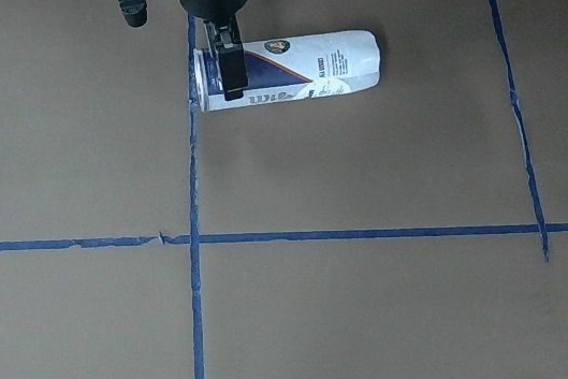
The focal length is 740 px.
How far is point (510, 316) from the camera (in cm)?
81.4
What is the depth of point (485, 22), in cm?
97.4
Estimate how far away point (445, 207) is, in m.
0.859
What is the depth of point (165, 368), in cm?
77.8
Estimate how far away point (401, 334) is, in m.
0.801
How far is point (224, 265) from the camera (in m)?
0.820
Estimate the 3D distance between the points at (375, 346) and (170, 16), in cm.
47.8
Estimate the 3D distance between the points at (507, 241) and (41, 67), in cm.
59.3
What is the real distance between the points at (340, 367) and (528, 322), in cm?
21.6
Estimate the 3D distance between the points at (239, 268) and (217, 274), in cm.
2.6
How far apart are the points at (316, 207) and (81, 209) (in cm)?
26.9
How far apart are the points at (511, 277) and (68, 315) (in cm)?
49.3
